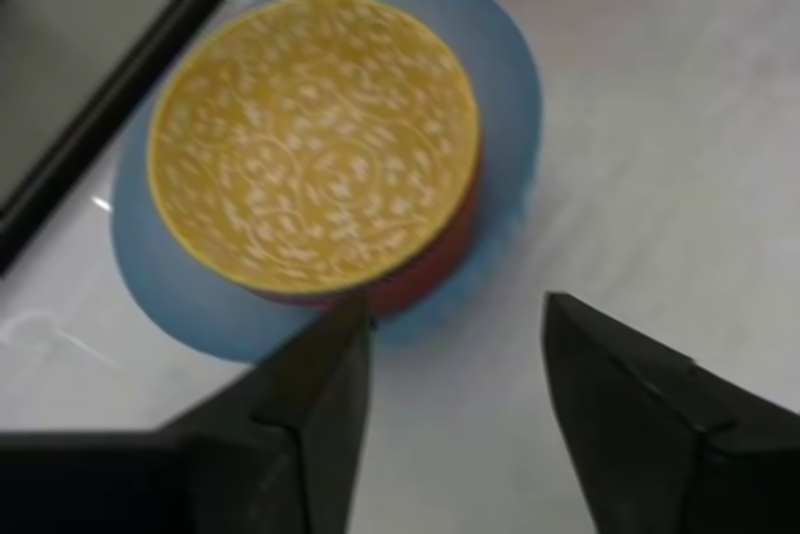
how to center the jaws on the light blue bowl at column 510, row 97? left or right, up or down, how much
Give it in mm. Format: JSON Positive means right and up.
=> {"right_mm": 23, "up_mm": 29}
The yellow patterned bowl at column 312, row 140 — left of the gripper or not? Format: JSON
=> {"result": true}
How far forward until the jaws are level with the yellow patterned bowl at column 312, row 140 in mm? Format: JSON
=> {"result_mm": 117}
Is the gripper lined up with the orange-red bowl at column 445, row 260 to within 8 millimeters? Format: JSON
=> {"result": false}
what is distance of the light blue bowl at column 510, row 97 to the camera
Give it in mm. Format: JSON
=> {"result_mm": 205}
